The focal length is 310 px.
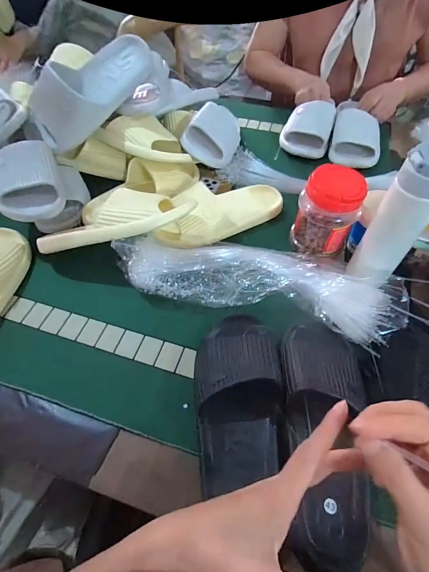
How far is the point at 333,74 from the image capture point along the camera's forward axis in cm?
82.4

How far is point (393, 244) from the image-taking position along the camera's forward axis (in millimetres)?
416

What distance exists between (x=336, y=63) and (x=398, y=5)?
0.157m

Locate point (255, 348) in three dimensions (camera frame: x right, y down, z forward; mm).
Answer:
(53, 80, 397)

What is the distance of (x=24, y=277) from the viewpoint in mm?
515

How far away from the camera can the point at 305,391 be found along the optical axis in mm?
348

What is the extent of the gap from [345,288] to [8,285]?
519 mm

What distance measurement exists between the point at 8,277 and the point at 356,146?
74.2cm

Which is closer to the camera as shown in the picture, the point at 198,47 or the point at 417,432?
the point at 417,432

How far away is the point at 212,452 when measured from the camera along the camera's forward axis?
1.157ft

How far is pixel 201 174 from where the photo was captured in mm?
676

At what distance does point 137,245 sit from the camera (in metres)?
0.483

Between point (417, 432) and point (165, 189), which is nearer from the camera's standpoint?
point (417, 432)

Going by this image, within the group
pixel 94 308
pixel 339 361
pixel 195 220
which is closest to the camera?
pixel 339 361

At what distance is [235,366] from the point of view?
37.4 cm

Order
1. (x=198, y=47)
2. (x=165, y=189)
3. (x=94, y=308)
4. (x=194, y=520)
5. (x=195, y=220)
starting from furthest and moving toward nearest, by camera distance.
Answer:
1. (x=198, y=47)
2. (x=165, y=189)
3. (x=195, y=220)
4. (x=94, y=308)
5. (x=194, y=520)

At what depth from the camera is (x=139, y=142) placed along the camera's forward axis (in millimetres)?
554

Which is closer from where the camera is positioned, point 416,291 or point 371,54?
point 416,291

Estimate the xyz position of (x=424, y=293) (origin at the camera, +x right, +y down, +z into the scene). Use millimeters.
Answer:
(345, 13, 509)

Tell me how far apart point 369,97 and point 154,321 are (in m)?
0.735

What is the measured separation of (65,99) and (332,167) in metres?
0.456

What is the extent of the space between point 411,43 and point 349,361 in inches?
34.32

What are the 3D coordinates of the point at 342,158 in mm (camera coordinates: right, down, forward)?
(292, -291, 711)
